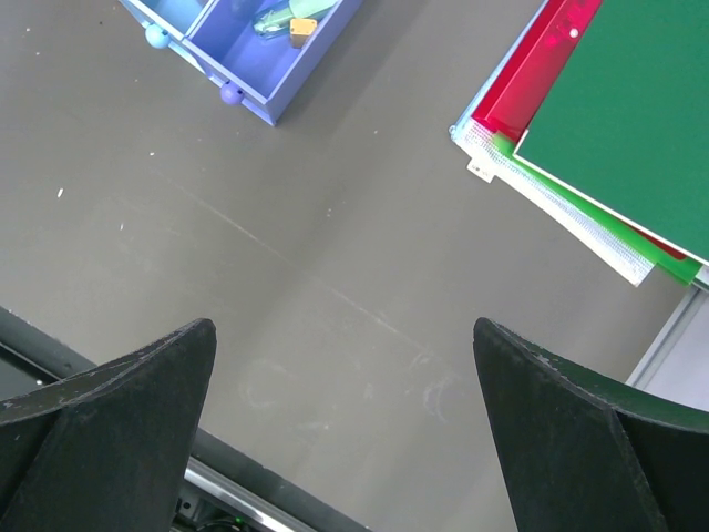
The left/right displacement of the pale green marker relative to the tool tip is 6.7cm to the left.
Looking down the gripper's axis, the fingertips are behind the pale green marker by 32.7cm.
